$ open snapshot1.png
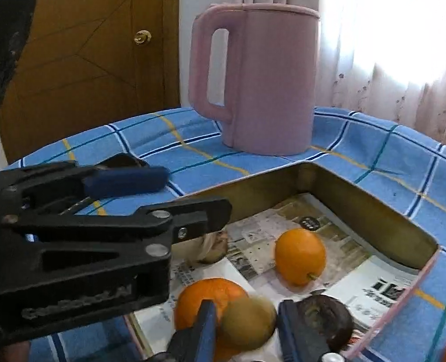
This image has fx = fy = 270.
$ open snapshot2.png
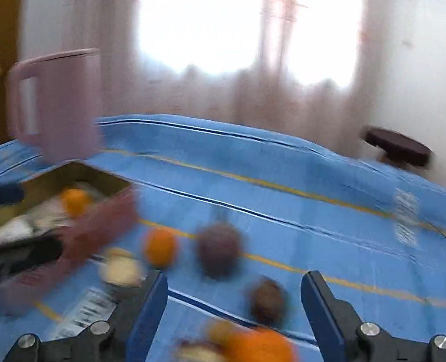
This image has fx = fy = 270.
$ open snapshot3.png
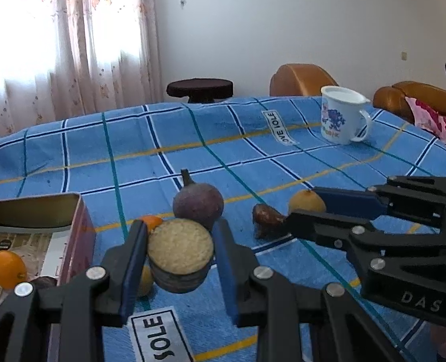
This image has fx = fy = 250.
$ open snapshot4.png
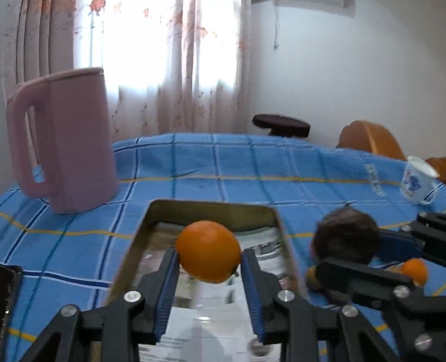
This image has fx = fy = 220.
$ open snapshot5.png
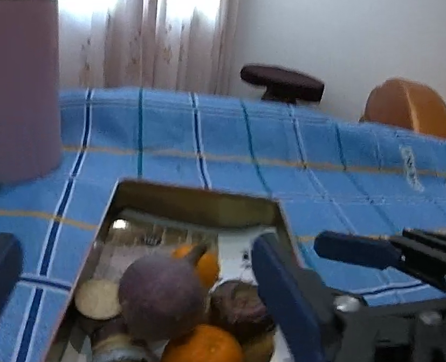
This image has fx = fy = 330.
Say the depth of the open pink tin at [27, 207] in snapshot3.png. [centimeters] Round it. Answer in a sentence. The photo places the open pink tin at [27, 207] in snapshot3.png at a depth of 20 cm.
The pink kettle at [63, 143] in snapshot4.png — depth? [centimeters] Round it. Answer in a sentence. The distance from the camera to the pink kettle at [63, 143] in snapshot4.png comes out to 24 cm.
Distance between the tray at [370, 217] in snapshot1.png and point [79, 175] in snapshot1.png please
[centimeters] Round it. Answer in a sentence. The real-world distance between the tray at [370, 217] in snapshot1.png and point [79, 175] in snapshot1.png is approximately 22 cm.
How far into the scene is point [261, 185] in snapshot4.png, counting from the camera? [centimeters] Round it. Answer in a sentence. The range from the camera to point [261, 185] in snapshot4.png is 39 cm.
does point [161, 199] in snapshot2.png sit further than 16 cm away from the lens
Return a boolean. true
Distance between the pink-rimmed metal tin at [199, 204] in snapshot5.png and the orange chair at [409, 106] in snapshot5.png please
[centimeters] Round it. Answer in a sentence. The pink-rimmed metal tin at [199, 204] in snapshot5.png and the orange chair at [409, 106] in snapshot5.png are 144 cm apart.
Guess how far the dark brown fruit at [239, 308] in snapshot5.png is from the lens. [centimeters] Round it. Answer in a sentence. The range from the camera to the dark brown fruit at [239, 308] in snapshot5.png is 19 cm.
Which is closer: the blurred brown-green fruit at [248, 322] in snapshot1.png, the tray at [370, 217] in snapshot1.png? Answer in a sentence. Comparing the blurred brown-green fruit at [248, 322] in snapshot1.png with the tray at [370, 217] in snapshot1.png, the nearer to the camera is the blurred brown-green fruit.
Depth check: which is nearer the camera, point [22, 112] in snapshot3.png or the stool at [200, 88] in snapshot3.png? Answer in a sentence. In the depth comparison of point [22, 112] in snapshot3.png and the stool at [200, 88] in snapshot3.png, the closer one is point [22, 112] in snapshot3.png.
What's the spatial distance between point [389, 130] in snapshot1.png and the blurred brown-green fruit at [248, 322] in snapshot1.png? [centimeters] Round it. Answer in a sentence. A straight line from point [389, 130] in snapshot1.png to the blurred brown-green fruit at [248, 322] in snapshot1.png would be 37 cm long.
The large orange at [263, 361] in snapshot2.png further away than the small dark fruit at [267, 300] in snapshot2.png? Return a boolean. false
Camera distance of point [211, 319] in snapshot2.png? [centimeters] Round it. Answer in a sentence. Seen from the camera, point [211, 319] in snapshot2.png lies at a depth of 19 cm.
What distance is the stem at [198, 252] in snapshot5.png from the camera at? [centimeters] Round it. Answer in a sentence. The stem at [198, 252] in snapshot5.png appears at a camera distance of 19 cm.
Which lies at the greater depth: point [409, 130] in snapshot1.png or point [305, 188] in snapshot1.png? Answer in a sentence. Checking point [409, 130] in snapshot1.png against point [305, 188] in snapshot1.png, the farther from the camera turns out to be point [409, 130] in snapshot1.png.
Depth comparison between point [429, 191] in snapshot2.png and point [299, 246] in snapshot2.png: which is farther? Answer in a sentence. Between point [299, 246] in snapshot2.png and point [429, 191] in snapshot2.png, the one that lies farther from the camera is point [429, 191] in snapshot2.png.
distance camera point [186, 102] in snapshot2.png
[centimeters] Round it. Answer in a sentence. The distance from the camera to point [186, 102] in snapshot2.png comes out to 129 cm.
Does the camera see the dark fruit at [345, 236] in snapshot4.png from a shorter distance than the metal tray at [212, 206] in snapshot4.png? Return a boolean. true
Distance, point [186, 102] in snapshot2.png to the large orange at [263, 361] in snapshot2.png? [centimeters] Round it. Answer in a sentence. A straight line from point [186, 102] in snapshot2.png to the large orange at [263, 361] in snapshot2.png would be 127 cm long.
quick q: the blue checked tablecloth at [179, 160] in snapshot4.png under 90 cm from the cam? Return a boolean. true
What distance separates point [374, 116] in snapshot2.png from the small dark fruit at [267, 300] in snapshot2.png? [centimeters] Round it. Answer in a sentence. The 3D distance between point [374, 116] in snapshot2.png and the small dark fruit at [267, 300] in snapshot2.png comes to 254 cm.
